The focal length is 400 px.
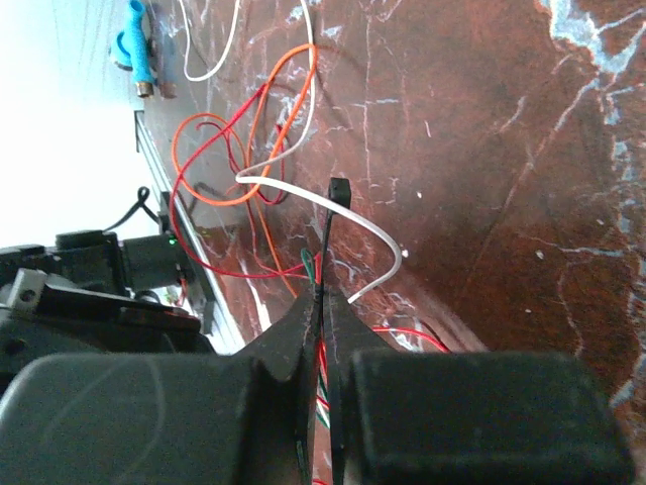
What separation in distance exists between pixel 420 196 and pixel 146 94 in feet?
1.482

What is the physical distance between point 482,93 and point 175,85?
1.259ft

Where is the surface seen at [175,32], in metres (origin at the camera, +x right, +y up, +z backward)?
(-0.149, 0.210, -0.387)

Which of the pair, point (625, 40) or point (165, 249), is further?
point (165, 249)

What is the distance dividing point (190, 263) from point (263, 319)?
0.528 ft

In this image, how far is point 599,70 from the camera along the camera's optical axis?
0.092 metres

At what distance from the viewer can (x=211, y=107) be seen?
327 millimetres

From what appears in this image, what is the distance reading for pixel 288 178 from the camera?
0.231 m

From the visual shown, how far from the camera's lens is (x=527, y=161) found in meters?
0.110

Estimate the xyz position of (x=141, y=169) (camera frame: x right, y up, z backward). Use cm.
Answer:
(-31.0, 12.8, -66.3)

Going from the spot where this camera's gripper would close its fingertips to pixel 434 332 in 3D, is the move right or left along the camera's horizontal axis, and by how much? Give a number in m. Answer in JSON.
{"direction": "right", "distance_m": 0.047}

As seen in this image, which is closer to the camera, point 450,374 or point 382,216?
point 450,374

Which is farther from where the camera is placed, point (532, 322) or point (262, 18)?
point (262, 18)

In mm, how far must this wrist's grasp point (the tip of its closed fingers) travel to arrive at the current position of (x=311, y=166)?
84

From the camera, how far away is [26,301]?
0.570 ft

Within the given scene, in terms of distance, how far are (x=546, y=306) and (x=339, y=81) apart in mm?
125

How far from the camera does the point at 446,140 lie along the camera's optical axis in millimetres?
132

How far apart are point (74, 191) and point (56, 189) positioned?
26 mm

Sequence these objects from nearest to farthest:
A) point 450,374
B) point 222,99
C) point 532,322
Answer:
point 450,374 < point 532,322 < point 222,99

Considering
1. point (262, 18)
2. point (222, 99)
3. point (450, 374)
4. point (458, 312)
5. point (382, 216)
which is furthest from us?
point (222, 99)

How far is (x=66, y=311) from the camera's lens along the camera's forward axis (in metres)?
0.194

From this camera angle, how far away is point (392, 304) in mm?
169

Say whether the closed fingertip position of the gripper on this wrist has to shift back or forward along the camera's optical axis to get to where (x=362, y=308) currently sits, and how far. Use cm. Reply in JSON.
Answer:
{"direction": "forward", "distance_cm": 3.9}

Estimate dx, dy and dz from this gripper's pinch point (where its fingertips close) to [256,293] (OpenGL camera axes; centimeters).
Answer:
(-4.7, -1.9, -15.5)

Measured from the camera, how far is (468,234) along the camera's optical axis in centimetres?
13.0

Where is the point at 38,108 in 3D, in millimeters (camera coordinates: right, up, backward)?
(-413, 197, -564)
